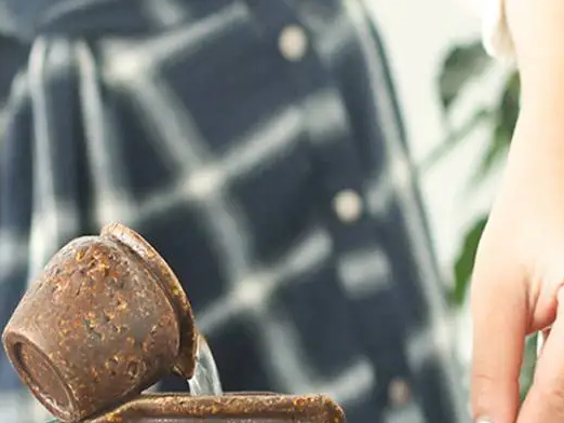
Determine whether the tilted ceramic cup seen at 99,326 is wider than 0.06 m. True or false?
True
